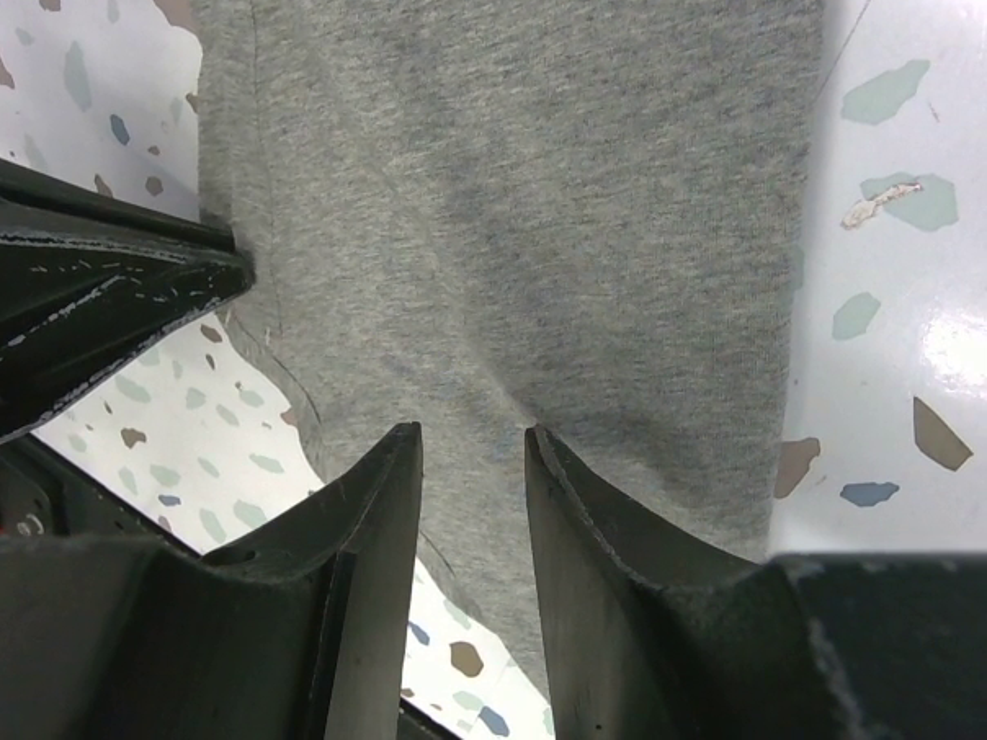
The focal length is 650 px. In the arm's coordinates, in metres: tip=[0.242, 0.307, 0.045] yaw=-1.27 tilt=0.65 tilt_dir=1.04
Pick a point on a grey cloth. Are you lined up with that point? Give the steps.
Grey cloth: pixel (505, 180)
Spot straight below the gripper: (520, 387)
Offset right in the image ≈ -0.004 m
Offset up in the image ≈ 0.054 m
Image right, in the arm's axes = (cos(yaw), sin(yaw)) = (cos(-1.27), sin(-1.27)) = (0.296, -0.955)
Image up, in the arm's axes = (-sin(yaw), cos(yaw)) = (0.955, 0.296)
Move = offset right × image right + offset up × image up = -0.004 × (0.296, -0.955) + 0.054 × (0.955, 0.296) = (0.050, 0.020) m
Target = tip + move = (0.242, 0.307) + (0.050, 0.020) = (0.292, 0.327) m
Length of the move = √(0.050² + 0.020²) = 0.054 m
Lined up (within 0.02 m)? 0.054 ≥ 0.02, so no
